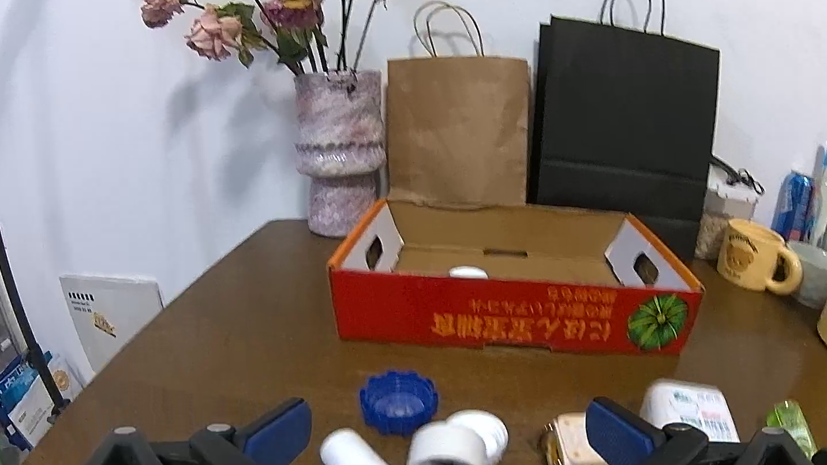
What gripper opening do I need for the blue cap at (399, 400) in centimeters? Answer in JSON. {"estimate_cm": 5.2}
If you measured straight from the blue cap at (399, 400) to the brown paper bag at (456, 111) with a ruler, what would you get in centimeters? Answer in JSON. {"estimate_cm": 43.6}
